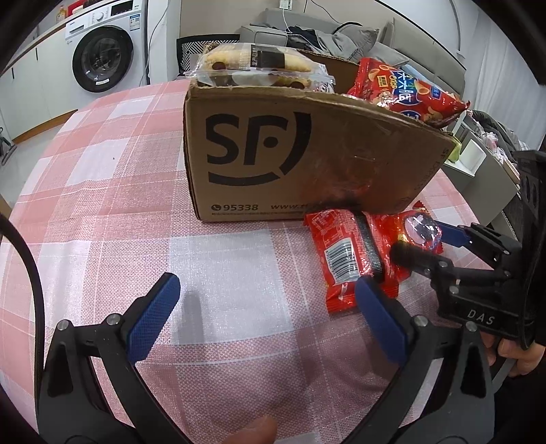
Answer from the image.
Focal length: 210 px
Find the depth of pixel (289, 315).
a. 25.8 centimeters b. 15.4 centimeters
b
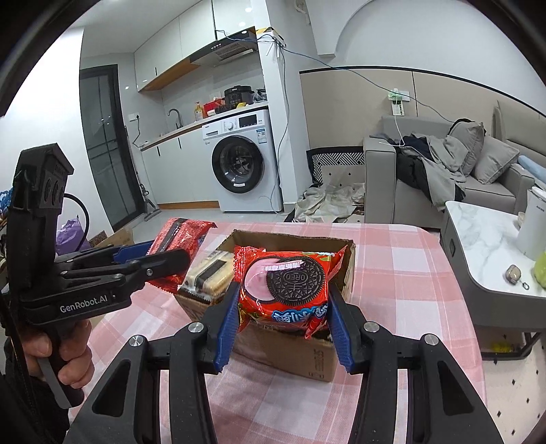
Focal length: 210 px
Find the depth of pixel (374, 257).
a. 24.1 centimeters b. 46.1 centimeters c. 12.6 centimeters
b
